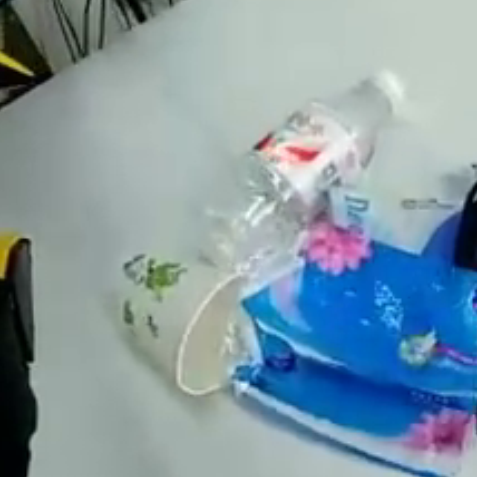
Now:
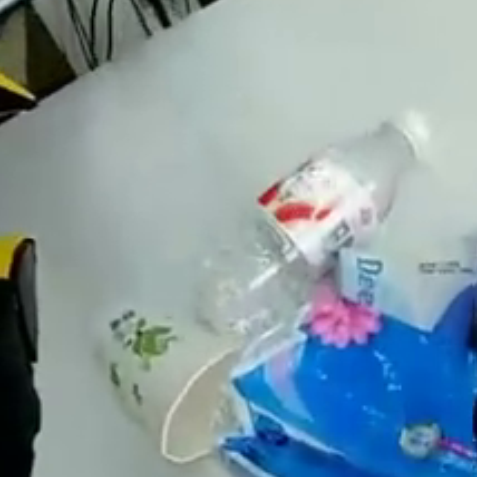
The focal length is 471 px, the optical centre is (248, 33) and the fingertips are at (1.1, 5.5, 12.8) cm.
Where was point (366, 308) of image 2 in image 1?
[357, 236]
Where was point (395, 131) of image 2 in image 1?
[374, 88]
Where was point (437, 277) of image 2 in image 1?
[419, 212]
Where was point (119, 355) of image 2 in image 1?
[132, 292]
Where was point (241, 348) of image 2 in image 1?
[246, 275]
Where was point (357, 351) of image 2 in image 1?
[352, 275]
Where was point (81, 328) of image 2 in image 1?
[90, 285]
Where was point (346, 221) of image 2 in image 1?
[334, 163]
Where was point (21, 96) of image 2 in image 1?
[21, 74]
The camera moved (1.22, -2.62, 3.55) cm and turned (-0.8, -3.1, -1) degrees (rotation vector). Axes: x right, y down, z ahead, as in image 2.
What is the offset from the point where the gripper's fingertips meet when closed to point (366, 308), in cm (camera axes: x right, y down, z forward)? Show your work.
In image 1: (357, 236)
Lens distortion: too large to triangulate
Estimated depth ≈ 19.2 cm
Right of the camera ≈ 5.6 cm
Down from the camera ≈ 13.2 cm
Offset = (right, down, depth) − fingertips = (5.6, 13.2, 19.2) − (1.1, 5.5, 12.8) = (4.5, 7.7, 6.4) cm
Between the fingers? no
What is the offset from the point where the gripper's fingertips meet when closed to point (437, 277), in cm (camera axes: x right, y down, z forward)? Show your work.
In image 1: (419, 212)
Lens distortion: too large to triangulate
Estimated depth ≈ 21.4 cm
Right of the camera ≈ 10.2 cm
Down from the camera ≈ 13.2 cm
Offset = (right, down, depth) − fingertips = (10.2, 13.2, 21.4) − (1.1, 5.5, 12.8) = (9.1, 7.7, 8.6) cm
Between the fingers? no
